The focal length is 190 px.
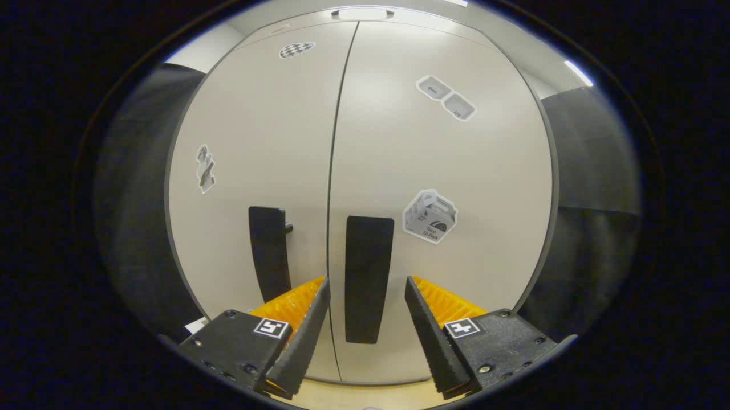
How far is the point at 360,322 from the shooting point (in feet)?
0.44

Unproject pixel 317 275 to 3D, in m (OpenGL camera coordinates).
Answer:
(-0.046, -0.072, -0.159)

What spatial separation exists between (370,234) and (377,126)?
0.336 feet

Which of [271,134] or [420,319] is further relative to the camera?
[271,134]

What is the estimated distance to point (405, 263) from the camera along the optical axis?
0.507ft

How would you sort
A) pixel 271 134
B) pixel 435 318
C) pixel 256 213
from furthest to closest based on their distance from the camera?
1. pixel 271 134
2. pixel 256 213
3. pixel 435 318

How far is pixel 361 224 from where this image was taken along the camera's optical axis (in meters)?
0.12

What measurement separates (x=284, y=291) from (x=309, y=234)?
0.201ft

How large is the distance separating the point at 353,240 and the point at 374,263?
2.5 centimetres

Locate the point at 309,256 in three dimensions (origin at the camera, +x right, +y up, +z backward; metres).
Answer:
(-0.052, -0.049, -0.157)

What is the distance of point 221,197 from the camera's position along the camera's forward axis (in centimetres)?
15.0

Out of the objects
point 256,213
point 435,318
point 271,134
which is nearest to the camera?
point 435,318

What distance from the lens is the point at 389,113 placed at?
140 mm

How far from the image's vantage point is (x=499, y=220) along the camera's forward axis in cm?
14.6

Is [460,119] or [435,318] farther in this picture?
[460,119]

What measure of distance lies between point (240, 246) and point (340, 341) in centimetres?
17.8

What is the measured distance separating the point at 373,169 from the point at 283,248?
99 mm

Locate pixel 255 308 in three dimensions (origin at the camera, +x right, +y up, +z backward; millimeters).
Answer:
(-141, -144, -169)

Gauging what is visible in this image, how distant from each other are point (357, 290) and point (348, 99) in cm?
18.7

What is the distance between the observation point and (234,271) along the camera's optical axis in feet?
0.53

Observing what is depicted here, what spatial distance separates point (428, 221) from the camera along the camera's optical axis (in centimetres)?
14.9

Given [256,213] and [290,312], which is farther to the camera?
[256,213]

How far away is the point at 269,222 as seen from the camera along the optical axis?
11.7cm
